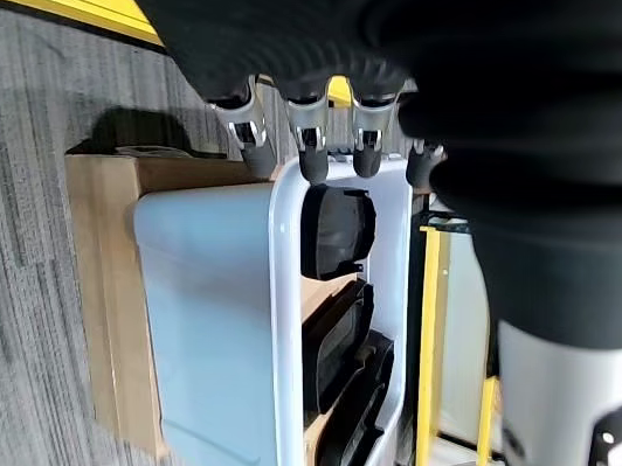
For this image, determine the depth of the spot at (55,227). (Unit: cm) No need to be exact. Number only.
48
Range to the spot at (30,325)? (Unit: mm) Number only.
471
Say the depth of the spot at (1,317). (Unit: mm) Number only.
446
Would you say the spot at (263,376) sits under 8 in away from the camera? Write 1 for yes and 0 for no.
0
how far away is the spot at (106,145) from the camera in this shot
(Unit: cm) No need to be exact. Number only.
52
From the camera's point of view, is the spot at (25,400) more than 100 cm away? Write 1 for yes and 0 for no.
0
